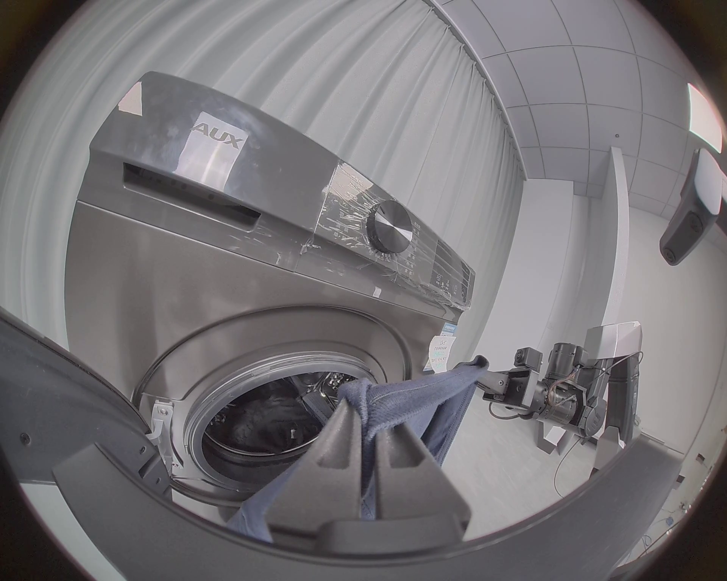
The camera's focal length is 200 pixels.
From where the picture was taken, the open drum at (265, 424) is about 14.7 inches away.
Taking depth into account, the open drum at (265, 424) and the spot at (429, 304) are 17.7 inches apart.
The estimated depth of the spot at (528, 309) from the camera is 74.7 inches.
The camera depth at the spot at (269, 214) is 5.5 inches.
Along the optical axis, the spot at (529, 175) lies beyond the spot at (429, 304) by 68.5 inches.
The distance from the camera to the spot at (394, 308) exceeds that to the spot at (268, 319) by 3.2 inches.
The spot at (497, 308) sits 84.6 inches from the camera.
